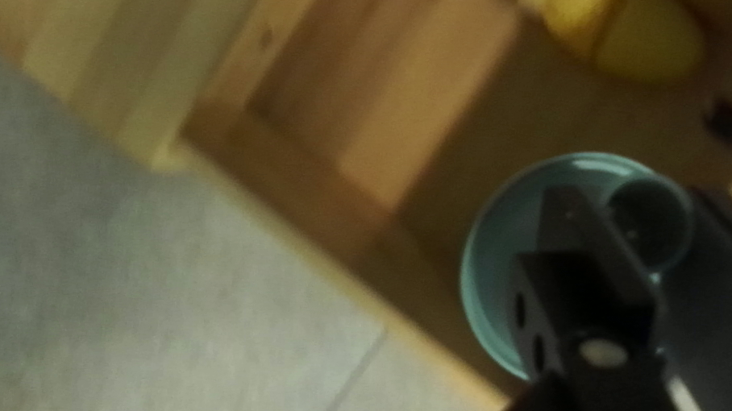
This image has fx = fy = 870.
1. Depth estimate for the yellow toy seen at 624,20, please. Use mm. Leave out the unit.
367
2. Depth estimate for the open drawer seen at 372,93, please. Use mm. Leave out the unit.
415
3. Depth estimate for point 160,268, please. Use mm. Leave out the unit.
458
